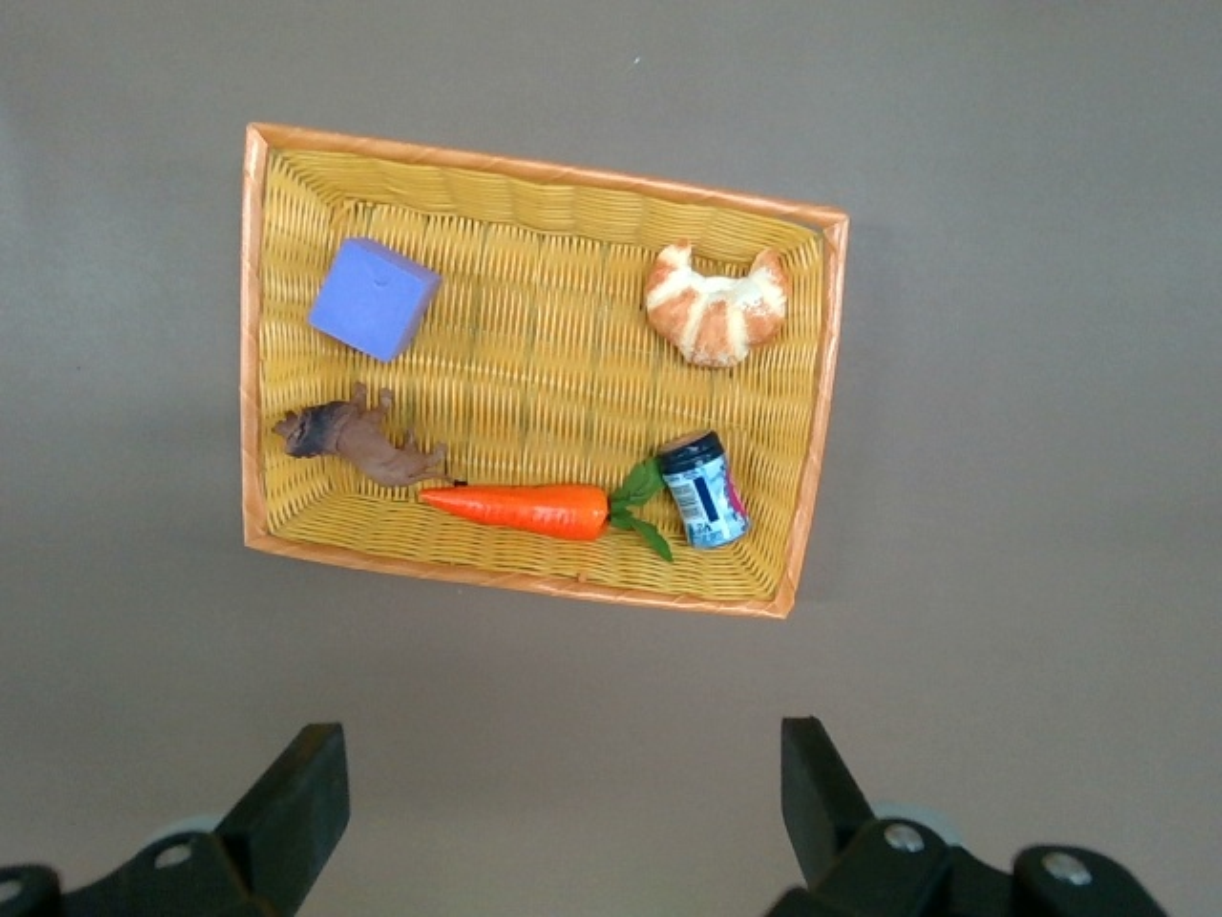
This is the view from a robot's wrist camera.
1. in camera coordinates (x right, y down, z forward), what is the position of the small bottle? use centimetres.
5.6, 0.1, 52.8
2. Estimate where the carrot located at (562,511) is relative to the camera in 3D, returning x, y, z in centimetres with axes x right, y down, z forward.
-3.9, 3.6, 54.5
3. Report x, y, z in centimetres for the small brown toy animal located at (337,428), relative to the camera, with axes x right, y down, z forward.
-19.3, -2.3, 51.1
